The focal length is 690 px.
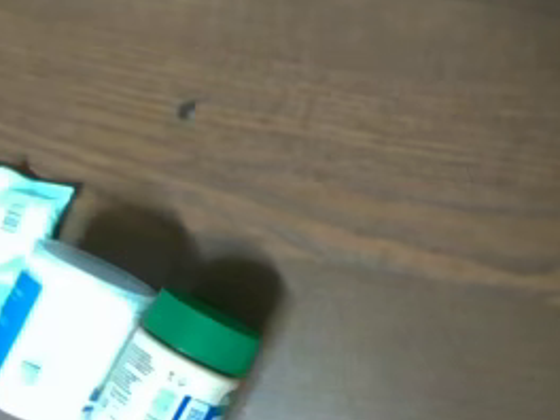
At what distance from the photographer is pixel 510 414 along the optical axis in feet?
1.346

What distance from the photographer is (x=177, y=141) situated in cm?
47.0

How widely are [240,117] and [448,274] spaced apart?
0.171 meters

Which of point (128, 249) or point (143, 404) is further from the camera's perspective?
point (128, 249)

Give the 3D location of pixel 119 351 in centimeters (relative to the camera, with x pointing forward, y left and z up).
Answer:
(39.4, 8.7, -7.7)

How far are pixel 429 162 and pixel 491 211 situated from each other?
50mm

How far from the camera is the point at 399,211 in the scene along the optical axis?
439 millimetres

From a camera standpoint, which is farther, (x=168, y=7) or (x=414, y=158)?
(x=168, y=7)

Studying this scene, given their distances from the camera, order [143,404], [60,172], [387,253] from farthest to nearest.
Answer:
[60,172] → [387,253] → [143,404]

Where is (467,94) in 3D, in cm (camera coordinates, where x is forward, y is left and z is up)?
(44.4, -12.5, 7.7)

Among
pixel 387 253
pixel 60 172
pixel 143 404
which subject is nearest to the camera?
pixel 143 404

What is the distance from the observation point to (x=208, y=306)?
44.7 cm

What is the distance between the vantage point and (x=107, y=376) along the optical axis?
15.51 inches

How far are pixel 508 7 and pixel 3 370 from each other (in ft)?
1.248

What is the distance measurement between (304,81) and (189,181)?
10.2 cm

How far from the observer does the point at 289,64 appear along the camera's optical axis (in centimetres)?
46.7

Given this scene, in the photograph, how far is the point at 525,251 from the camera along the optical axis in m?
0.423

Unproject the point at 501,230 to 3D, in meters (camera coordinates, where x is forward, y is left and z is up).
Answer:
(0.428, -0.140, -0.012)

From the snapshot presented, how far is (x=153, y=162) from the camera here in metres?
0.470

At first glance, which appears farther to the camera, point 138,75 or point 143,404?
point 138,75

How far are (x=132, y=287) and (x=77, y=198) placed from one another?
99mm

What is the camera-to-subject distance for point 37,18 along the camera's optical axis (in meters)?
0.502

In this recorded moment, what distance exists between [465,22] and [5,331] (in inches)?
13.42
